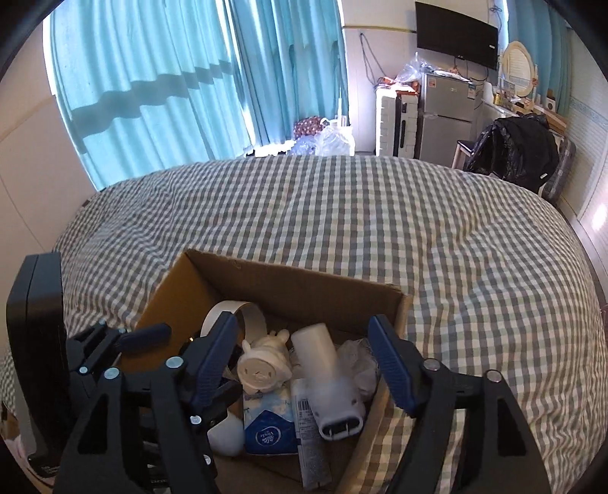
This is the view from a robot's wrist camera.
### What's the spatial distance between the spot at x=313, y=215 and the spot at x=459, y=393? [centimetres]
About 31.8 cm

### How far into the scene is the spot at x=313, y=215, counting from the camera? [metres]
About 0.355 m

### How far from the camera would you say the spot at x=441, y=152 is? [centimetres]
About 139.9 cm

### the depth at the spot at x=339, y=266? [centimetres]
About 29.4 cm

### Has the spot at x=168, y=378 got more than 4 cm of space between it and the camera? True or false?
True

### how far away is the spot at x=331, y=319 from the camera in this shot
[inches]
About 8.6 in

